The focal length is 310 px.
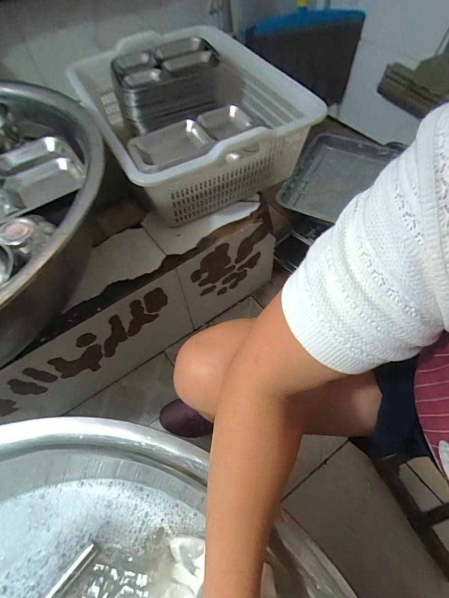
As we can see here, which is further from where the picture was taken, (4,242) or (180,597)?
(4,242)

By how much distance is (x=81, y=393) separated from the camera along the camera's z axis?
772mm

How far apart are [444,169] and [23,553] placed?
60.5 centimetres

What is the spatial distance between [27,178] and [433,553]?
40.34 inches

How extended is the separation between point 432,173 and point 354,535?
0.760m

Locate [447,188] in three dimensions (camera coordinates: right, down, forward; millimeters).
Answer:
(97, -48, 137)

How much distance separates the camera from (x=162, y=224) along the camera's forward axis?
0.658 metres

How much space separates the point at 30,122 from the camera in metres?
0.669

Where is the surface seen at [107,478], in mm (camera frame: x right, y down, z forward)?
(-169, 259, 454)

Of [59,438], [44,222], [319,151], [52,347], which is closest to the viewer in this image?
[59,438]

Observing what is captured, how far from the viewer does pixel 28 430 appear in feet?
1.233

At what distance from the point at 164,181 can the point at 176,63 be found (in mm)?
414

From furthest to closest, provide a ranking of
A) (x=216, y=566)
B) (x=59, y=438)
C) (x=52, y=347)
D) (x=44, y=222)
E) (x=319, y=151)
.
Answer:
(x=319, y=151)
(x=52, y=347)
(x=44, y=222)
(x=59, y=438)
(x=216, y=566)

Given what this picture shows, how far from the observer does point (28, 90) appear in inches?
23.61

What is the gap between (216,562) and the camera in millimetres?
261

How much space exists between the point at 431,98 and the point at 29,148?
43.34 inches

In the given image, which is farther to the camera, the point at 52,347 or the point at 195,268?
the point at 195,268

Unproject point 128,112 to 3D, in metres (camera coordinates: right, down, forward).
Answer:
(-0.212, -0.412, 0.694)

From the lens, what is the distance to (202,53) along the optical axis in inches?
28.26

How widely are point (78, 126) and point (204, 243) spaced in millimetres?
307

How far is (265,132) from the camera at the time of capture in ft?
1.802

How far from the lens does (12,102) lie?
2.091 feet

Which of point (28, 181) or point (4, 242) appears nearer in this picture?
point (4, 242)
